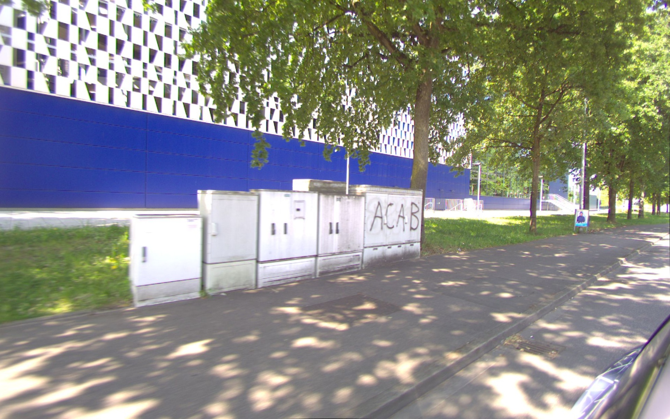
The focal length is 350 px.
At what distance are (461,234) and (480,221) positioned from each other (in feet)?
24.0

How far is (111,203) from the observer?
16.6m

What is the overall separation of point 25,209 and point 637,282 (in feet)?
67.1

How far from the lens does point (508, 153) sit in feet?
63.3

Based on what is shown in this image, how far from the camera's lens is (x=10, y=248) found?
664cm

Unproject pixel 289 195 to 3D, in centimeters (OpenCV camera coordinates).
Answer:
(-67, -15, 560)

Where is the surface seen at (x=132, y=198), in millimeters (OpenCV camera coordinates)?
(-9824, -341, 17142)

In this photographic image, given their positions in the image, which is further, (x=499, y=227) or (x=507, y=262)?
(x=499, y=227)

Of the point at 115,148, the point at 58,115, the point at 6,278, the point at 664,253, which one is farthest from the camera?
the point at 115,148

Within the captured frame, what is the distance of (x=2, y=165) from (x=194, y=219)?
587 inches

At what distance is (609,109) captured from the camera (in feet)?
43.8

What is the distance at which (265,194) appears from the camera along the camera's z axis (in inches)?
209

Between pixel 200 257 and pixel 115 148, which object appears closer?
pixel 200 257

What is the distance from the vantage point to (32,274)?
483 centimetres

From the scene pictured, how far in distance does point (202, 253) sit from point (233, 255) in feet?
1.49

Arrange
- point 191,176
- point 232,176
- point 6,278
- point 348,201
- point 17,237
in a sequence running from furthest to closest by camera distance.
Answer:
1. point 232,176
2. point 191,176
3. point 17,237
4. point 348,201
5. point 6,278

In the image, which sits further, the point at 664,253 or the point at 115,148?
the point at 115,148

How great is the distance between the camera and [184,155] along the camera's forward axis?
61.7 feet

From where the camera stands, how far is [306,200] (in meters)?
5.86

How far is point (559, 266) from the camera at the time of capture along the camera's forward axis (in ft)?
25.6

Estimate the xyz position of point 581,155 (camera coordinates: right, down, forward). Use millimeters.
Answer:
(14765, -2846, 20411)

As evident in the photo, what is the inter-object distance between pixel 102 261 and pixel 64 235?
12.5ft

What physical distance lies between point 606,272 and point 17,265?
1124cm
